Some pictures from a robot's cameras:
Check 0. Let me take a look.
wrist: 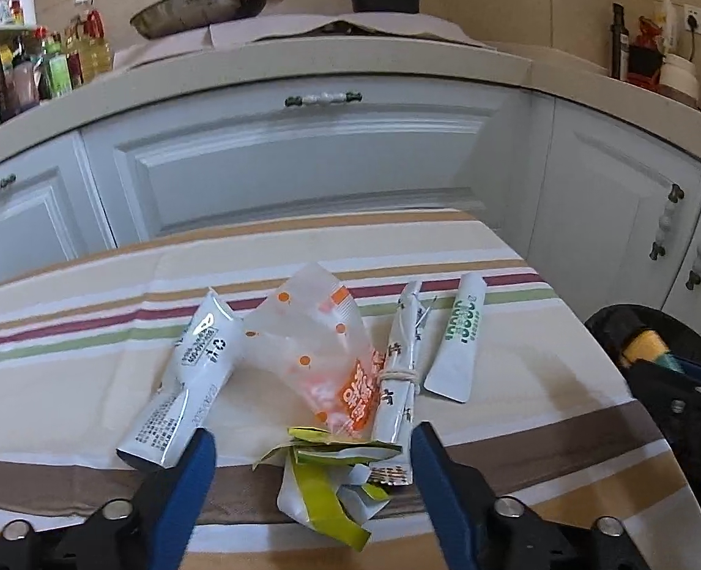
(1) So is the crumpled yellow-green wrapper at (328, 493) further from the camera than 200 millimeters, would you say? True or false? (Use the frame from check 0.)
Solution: False.
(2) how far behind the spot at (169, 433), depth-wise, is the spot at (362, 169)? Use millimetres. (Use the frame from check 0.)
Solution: About 509 millimeters further away.
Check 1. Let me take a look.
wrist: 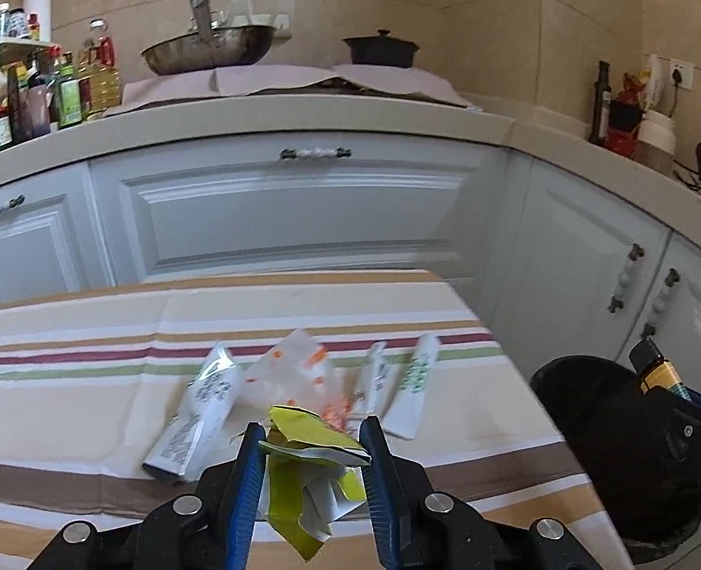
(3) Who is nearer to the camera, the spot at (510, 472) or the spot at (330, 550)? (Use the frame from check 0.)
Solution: The spot at (330, 550) is closest.
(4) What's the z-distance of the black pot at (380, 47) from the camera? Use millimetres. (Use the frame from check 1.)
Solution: 781 millimeters or so.
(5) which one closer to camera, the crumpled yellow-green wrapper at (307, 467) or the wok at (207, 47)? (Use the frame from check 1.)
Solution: That would be the crumpled yellow-green wrapper.
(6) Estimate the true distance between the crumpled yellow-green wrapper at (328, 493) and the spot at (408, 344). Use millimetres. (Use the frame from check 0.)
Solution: About 87 millimeters, straight-line.
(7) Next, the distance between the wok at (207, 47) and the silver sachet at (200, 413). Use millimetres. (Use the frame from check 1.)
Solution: approx 736 millimeters
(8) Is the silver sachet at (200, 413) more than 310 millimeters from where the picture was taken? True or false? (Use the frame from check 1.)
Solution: False.
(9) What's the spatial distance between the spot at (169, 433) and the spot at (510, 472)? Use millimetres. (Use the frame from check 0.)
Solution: 145 millimeters or so.
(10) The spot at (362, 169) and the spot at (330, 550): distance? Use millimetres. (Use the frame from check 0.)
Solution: Straight line: 606 millimeters.
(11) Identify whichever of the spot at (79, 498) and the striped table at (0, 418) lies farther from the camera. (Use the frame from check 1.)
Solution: It's the striped table at (0, 418).
